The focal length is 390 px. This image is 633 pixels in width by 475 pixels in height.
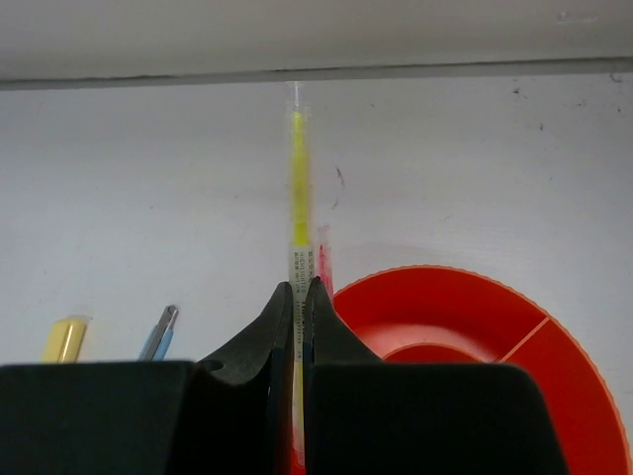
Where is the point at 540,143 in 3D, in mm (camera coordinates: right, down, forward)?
(185, -80, 323)

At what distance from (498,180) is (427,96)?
111mm

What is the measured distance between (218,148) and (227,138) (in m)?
0.016

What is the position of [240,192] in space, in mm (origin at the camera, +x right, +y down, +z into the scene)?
(-71, -44, 359)

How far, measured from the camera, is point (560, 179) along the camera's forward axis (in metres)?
0.306

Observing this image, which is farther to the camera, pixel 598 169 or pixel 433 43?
pixel 433 43

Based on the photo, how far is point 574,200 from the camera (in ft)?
0.971

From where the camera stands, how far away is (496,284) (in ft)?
0.600

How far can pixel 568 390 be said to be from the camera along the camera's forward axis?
171 millimetres

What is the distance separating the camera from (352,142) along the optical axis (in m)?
0.361

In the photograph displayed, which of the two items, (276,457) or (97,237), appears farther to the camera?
(97,237)

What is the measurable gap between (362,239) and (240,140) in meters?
0.168

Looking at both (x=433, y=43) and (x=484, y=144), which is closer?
(x=484, y=144)

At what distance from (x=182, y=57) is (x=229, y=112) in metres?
0.105

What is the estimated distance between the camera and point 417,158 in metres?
0.339

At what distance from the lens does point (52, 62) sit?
0.488 m

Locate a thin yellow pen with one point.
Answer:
(297,189)

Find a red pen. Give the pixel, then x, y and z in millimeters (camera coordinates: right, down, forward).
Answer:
(323, 259), at (4, 15, 309)

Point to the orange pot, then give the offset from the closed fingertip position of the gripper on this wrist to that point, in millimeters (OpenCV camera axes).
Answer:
[445, 318], offset (73, 22, 60)

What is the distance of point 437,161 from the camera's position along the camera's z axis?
13.15 inches
